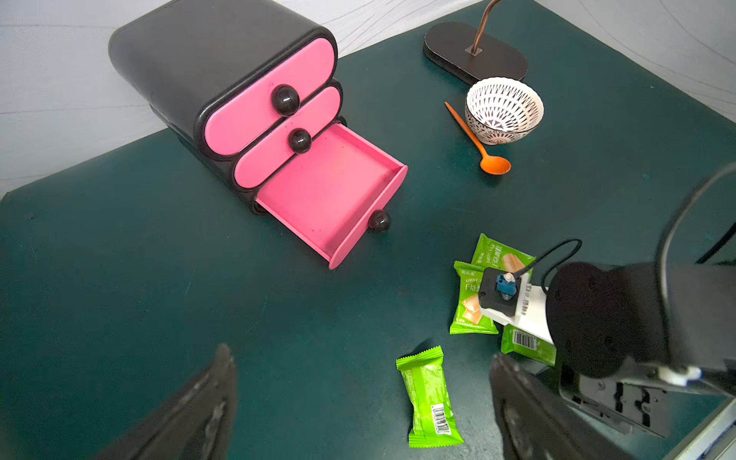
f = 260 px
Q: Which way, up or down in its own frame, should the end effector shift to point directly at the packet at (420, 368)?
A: down
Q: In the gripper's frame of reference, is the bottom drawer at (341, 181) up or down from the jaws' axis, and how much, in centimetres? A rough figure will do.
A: down: 3 cm
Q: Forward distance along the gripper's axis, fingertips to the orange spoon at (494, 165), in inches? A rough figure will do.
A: roughly 13 in
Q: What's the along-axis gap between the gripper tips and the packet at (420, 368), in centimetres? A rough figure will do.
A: roughly 12 cm
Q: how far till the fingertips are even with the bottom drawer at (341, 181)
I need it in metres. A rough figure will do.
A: roughly 0.31 m
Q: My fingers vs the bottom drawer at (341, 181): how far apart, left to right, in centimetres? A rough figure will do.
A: left: 4 cm
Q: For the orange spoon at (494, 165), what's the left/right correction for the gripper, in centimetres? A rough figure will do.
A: right: 20 cm
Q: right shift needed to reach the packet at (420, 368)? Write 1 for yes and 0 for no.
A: 1
